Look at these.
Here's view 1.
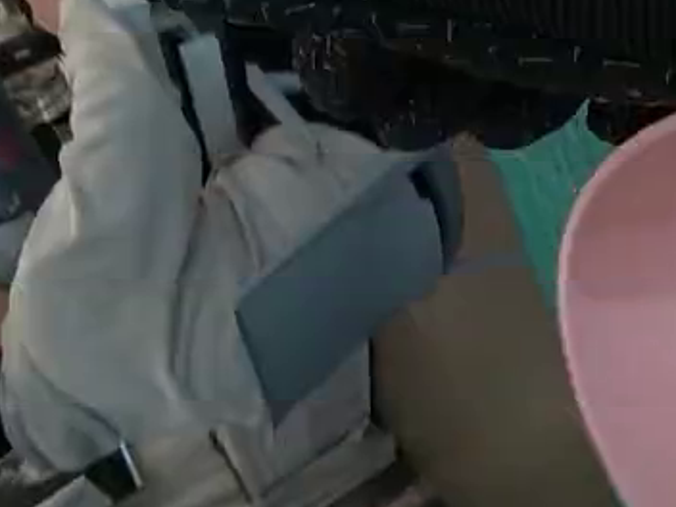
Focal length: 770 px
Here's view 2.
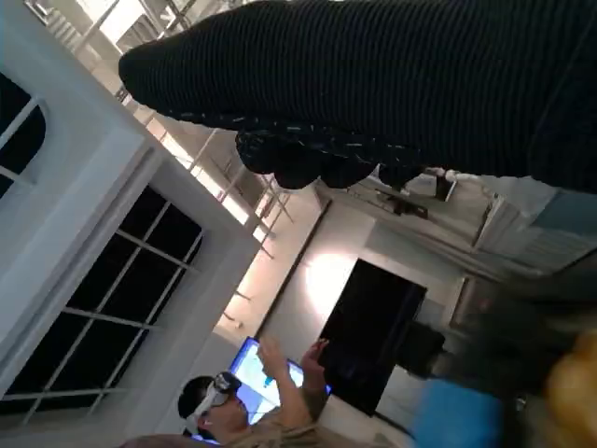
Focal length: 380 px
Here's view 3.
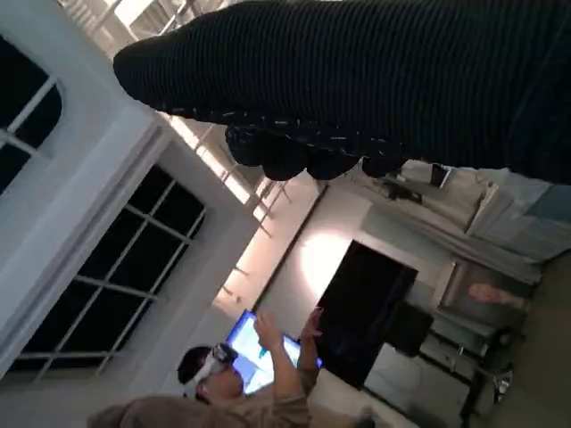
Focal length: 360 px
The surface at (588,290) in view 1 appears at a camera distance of 8 inches.
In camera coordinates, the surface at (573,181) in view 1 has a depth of 16 inches.
